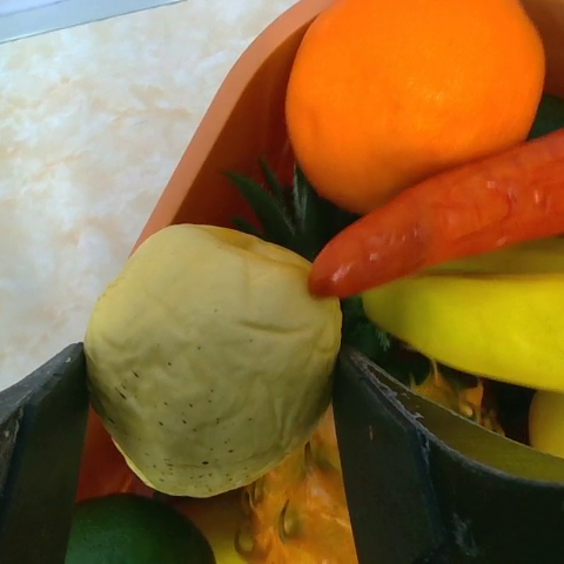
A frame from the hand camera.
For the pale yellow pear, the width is 0.064 metres.
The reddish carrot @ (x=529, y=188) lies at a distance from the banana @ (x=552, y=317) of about 0.032 metres.
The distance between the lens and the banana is 0.124 metres.
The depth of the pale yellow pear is 0.118 metres.
